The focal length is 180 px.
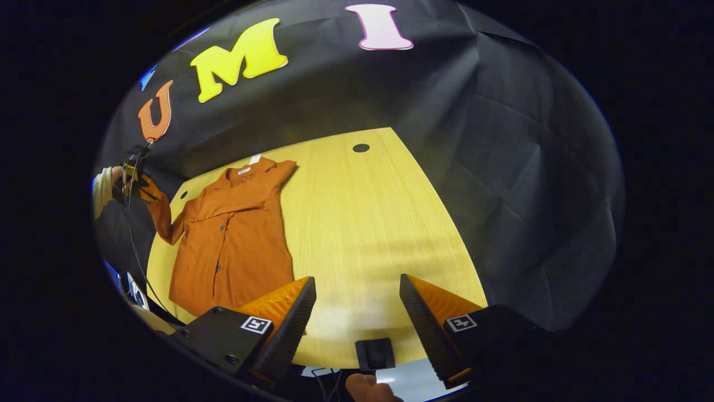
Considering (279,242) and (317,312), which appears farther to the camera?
(279,242)

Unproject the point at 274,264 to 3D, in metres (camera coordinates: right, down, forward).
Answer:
(-0.158, 0.127, 0.299)

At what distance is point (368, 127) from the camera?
627mm

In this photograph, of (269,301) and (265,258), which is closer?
(269,301)

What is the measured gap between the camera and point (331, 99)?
484 millimetres

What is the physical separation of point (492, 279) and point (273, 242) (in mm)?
951

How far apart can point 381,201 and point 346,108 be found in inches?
15.74

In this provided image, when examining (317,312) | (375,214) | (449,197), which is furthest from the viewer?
(449,197)

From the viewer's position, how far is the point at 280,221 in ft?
1.22

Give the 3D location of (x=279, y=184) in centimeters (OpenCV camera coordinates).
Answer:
(-21.2, -6.5, 45.2)

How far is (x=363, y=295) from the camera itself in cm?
26.1

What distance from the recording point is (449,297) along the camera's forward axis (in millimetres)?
97

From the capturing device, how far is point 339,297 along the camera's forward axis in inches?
10.26

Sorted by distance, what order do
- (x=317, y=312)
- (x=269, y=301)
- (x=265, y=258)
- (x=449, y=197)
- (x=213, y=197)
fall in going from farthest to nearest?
1. (x=449, y=197)
2. (x=213, y=197)
3. (x=265, y=258)
4. (x=317, y=312)
5. (x=269, y=301)

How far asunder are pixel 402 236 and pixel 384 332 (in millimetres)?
203

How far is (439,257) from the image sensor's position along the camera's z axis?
11.55 inches

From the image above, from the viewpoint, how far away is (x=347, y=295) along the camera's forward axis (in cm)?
26.3

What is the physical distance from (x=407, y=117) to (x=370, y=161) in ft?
0.94

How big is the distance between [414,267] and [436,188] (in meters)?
0.77

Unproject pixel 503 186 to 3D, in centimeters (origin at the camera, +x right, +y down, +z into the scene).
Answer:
(55.8, -8.3, 51.7)

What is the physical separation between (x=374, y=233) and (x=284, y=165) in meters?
0.36

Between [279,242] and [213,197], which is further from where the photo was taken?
[213,197]

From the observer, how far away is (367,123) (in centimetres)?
60.5
